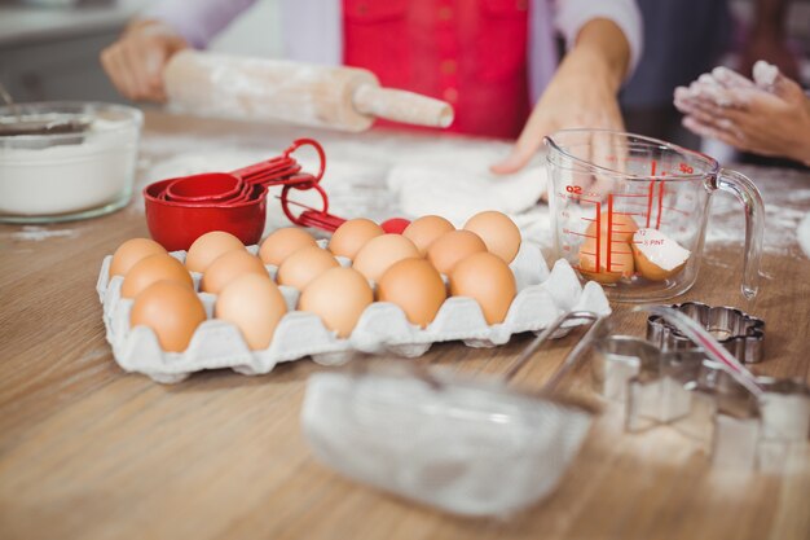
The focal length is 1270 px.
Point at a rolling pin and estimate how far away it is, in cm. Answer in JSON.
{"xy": [293, 92], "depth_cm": 120.7}
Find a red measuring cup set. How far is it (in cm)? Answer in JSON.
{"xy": [237, 201], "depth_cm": 90.5}
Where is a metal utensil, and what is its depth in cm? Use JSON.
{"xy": [449, 431], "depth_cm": 61.9}
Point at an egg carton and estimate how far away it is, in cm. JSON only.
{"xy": [364, 336], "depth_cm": 75.1}
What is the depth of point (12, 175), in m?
1.00
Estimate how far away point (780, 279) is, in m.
0.91
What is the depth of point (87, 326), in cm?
82.4
